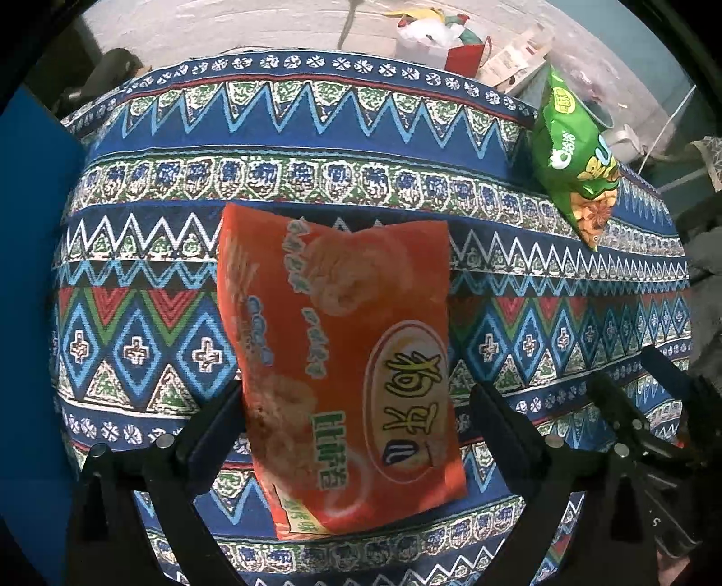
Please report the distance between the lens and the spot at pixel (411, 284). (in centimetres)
10.3

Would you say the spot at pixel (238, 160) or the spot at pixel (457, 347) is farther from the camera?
spot at pixel (457, 347)

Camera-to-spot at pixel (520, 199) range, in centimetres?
14.9

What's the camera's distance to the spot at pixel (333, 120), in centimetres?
12.4

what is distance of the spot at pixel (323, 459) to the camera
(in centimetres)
9.2

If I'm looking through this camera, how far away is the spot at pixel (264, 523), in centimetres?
10.3

